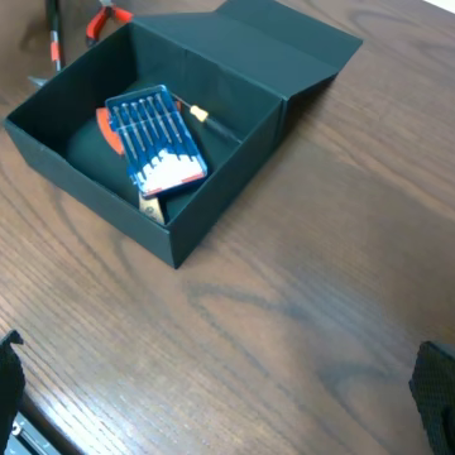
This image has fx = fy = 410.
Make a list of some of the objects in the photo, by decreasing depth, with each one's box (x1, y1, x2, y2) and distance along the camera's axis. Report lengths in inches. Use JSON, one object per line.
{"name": "small screwdriver", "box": [172, 94, 240, 143], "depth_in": 18.2}
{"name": "dark green box", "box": [4, 0, 361, 267], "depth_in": 17.3}
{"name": "blue screwdriver set", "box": [105, 85, 207, 198], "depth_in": 16.6}
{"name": "orange tool", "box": [96, 107, 164, 225], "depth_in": 15.7}

